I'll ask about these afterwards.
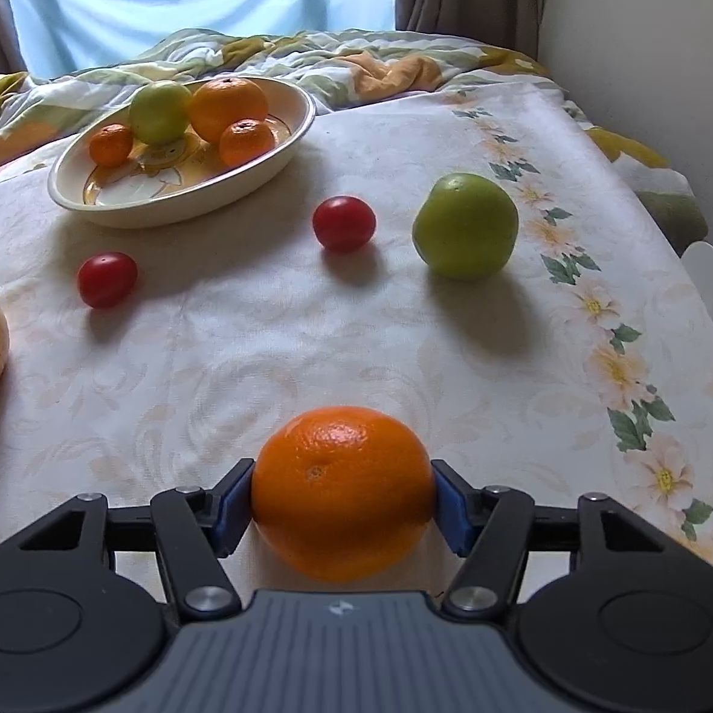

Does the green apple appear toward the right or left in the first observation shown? Right
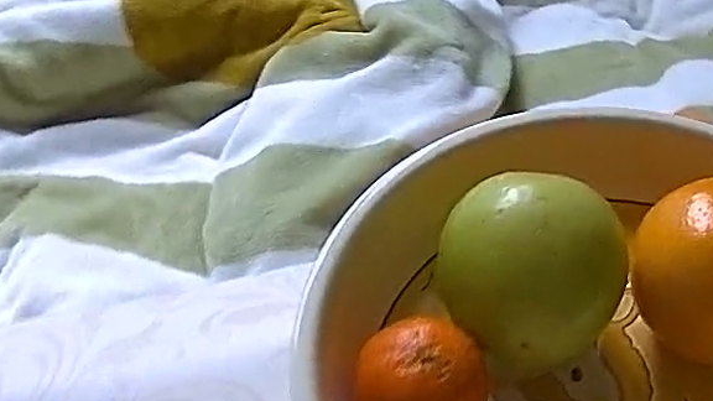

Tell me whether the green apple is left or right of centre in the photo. Right
